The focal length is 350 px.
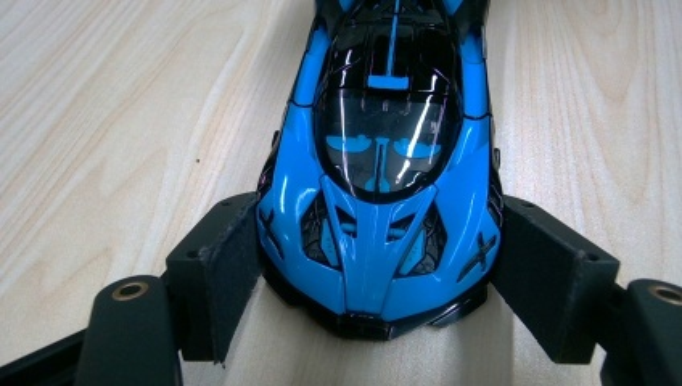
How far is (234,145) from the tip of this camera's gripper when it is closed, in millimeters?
61

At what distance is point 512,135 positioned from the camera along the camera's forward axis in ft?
0.42

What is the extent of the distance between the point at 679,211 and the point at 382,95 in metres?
0.10

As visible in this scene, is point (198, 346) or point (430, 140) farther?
point (430, 140)

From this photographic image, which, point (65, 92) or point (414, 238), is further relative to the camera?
point (65, 92)

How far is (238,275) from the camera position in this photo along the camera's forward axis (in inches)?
3.00

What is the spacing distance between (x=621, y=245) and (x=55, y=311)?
0.18m

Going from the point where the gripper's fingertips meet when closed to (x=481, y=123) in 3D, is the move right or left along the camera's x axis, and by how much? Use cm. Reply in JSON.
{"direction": "right", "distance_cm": 2.8}

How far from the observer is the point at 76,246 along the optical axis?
0.393ft

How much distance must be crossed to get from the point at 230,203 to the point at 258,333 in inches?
1.68

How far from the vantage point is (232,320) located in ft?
0.24

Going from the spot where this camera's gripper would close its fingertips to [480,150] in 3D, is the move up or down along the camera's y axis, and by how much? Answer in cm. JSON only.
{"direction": "up", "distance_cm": 1.8}

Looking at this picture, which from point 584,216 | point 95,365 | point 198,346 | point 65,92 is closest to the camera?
point 95,365

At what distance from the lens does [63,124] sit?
5.77 inches

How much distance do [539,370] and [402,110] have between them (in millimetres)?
79

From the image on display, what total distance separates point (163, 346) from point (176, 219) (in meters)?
0.08

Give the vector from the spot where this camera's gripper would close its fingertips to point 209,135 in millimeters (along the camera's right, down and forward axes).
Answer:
(-62, -30, 25)

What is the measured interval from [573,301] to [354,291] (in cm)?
4.3

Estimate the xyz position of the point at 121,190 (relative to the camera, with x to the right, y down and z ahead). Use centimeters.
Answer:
(-8.2, -0.1, 12.9)

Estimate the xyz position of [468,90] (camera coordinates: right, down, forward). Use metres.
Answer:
(0.035, -0.028, 0.096)

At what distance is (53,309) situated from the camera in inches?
4.34

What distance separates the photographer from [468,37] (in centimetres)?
10.2

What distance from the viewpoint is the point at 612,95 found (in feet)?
0.44

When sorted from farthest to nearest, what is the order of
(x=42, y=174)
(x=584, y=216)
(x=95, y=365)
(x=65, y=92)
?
1. (x=65, y=92)
2. (x=42, y=174)
3. (x=584, y=216)
4. (x=95, y=365)

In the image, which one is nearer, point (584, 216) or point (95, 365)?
point (95, 365)

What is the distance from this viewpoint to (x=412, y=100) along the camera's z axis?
0.09 m

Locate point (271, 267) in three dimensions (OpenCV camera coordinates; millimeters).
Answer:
(-18, 19, 87)
